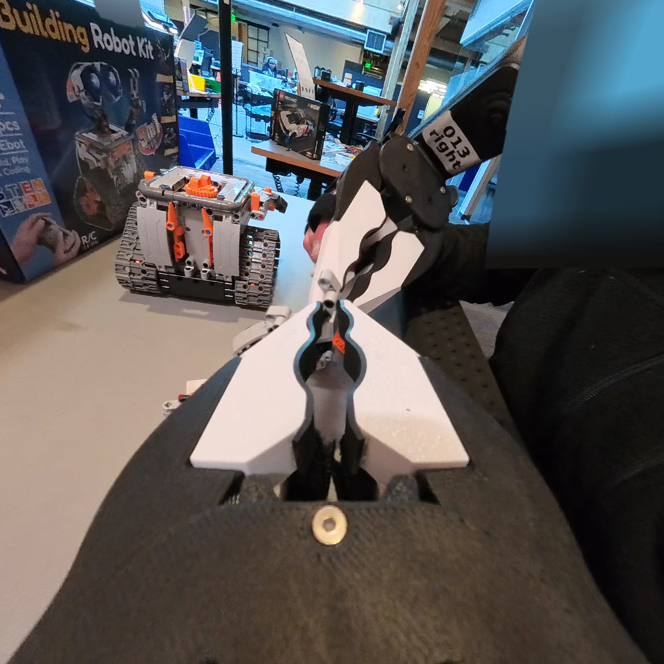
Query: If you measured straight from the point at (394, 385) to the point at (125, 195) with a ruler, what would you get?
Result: Just about 460 millimeters.
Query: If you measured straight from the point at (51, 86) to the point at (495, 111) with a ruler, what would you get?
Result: Just about 374 millimeters.
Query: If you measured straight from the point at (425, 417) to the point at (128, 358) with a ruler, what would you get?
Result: Just about 263 millimeters.
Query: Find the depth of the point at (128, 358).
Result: That's 242 millimeters.
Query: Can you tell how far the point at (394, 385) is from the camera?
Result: The depth is 84 millimeters.
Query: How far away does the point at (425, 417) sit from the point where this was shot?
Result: Estimated at 74 millimeters.
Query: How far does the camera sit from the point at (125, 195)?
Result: 374 millimeters, roughly.
